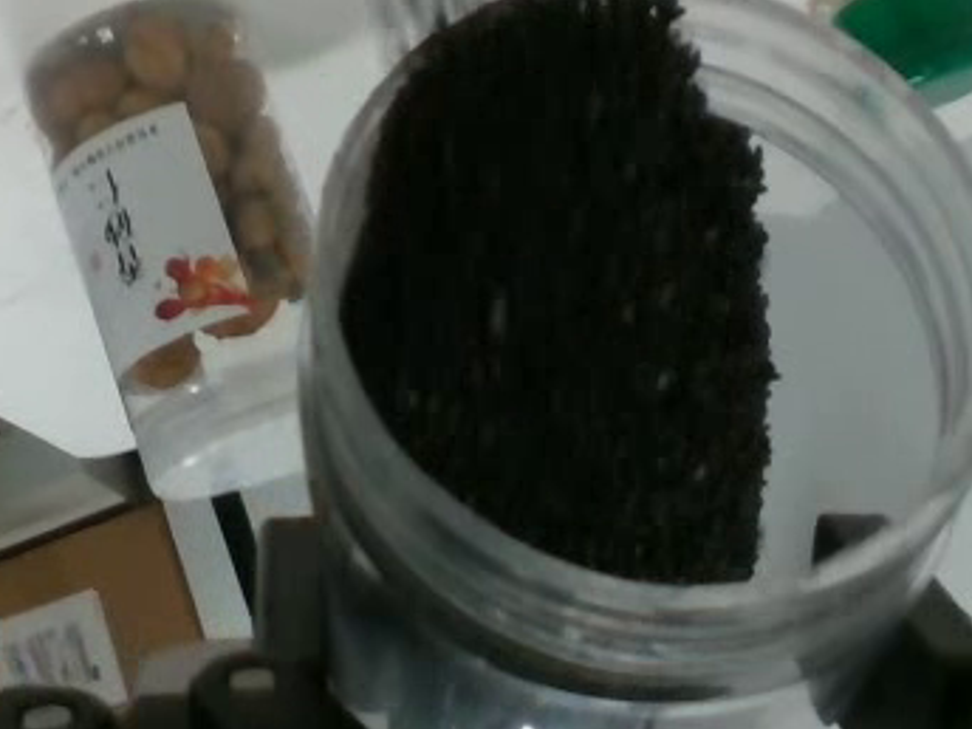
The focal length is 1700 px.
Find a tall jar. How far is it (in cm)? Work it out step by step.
Location: (179, 190)
Edge pixels: (118, 7), (270, 475)
Span in the image = sqrt((270 - 118)^2 + (475 - 7)^2) = 492 px
Physical span: about 12.7 cm
Distance from the camera = focal length * physical span / span in the image = 1700 * 12.7 / 492 = 43.9 cm
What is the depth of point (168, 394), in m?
0.420
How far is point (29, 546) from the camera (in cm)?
138.1
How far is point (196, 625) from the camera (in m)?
1.339
